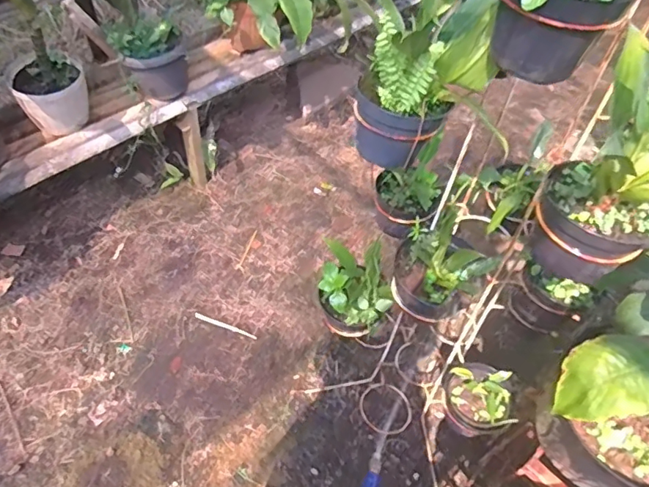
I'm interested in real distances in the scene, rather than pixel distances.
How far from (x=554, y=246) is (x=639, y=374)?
0.18 m

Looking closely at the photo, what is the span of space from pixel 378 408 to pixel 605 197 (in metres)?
1.09

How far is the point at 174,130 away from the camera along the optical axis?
2.04m

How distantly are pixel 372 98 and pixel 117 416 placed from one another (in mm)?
1230

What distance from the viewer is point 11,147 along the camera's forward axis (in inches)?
60.05

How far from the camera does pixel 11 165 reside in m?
1.50

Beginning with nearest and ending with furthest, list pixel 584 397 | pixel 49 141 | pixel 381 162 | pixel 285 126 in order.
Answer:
pixel 584 397 < pixel 381 162 < pixel 49 141 < pixel 285 126

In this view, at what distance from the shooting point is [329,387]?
1.58 meters

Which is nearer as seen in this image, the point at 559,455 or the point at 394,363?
the point at 559,455

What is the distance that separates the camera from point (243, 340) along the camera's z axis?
1.67m

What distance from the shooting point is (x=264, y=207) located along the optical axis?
203.8 cm

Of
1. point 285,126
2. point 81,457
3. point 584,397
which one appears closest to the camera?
point 584,397

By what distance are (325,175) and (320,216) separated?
256mm

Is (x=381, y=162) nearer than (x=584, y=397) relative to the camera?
No

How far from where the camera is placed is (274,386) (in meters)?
1.57

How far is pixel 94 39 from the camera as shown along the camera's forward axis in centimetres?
230.7

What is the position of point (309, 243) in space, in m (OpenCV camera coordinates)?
(-0.062, -0.001, 1.972)

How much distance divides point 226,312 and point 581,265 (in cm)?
125.3

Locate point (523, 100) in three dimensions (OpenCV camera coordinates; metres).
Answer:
(1.017, -0.729, 2.638)

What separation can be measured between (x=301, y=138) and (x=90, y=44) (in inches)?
43.69

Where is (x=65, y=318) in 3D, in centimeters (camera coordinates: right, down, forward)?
(-87.1, 25.3, 166.3)

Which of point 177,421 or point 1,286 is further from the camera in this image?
point 1,286

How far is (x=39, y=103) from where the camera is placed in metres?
1.46
